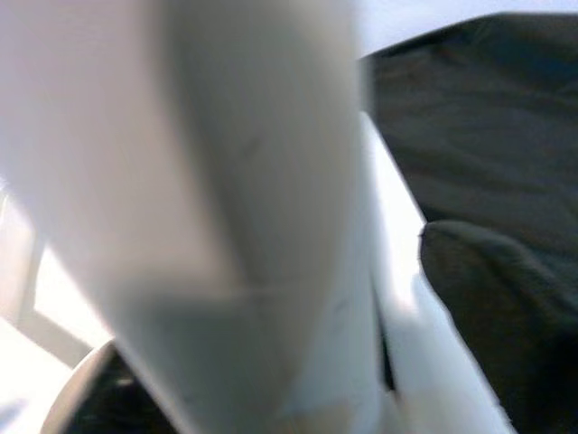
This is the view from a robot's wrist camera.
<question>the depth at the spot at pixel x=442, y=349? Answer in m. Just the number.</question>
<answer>0.076</answer>
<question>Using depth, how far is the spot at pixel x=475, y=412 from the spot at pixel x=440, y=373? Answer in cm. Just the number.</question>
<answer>0.9</answer>
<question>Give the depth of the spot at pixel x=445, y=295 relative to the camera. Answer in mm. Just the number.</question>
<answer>86</answer>
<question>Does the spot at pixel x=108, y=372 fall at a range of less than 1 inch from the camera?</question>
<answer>no</answer>
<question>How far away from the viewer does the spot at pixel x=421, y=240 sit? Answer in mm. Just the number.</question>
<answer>101</answer>
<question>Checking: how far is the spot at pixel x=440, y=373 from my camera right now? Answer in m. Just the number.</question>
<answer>0.076</answer>
